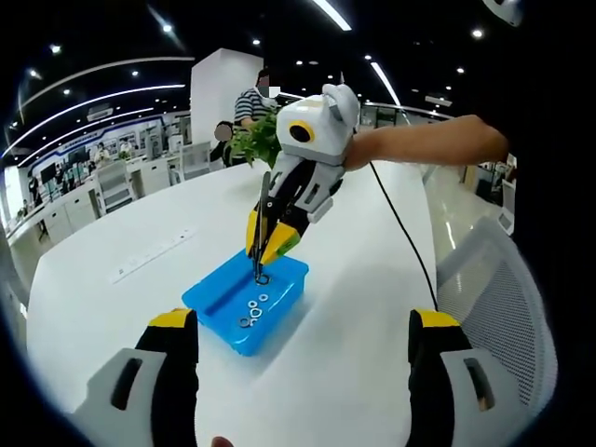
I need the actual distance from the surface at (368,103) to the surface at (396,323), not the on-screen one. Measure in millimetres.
About 6392 mm
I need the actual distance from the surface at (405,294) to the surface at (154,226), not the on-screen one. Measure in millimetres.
About 699 mm
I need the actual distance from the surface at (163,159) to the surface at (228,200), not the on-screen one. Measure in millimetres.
About 2079 mm
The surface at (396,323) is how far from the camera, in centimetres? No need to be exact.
About 25 cm
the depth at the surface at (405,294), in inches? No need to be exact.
About 12 in
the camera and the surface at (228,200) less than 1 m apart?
Yes
